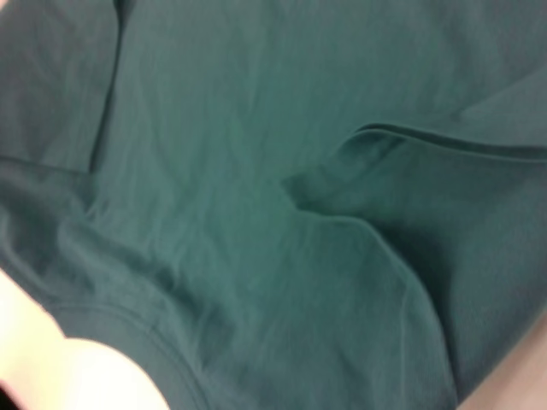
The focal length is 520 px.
the depth at the spot at pixel <59, 125>?
A) 4.7 inches B) 8.9 inches C) 17.1 inches D) 32.8 inches

C) 17.1 inches

Out of the spot at pixel <288, 323> and the spot at pixel <493, 148>, which one is the farther away?
A) the spot at pixel <493, 148> B) the spot at pixel <288, 323>

B) the spot at pixel <288, 323>

Which object has the greater depth, the spot at pixel <361, 159> or the spot at pixel <251, 27>?
A) the spot at pixel <361, 159> B) the spot at pixel <251, 27>

B) the spot at pixel <251, 27>

need distance the spot at pixel <421, 89> to the spot at pixel <361, 159>
A) 1.7 inches B) 1.2 inches C) 0.6 inches D) 0.8 inches

A) 1.7 inches

Let me know the depth of the spot at pixel <398, 275>.
A) 31.5 inches B) 14.4 inches C) 21.3 inches D) 9.7 inches

D) 9.7 inches

